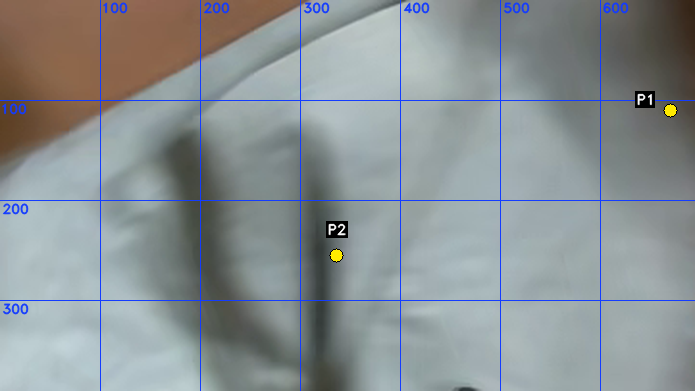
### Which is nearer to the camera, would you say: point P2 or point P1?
point P1

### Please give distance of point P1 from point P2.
13.5 centimeters

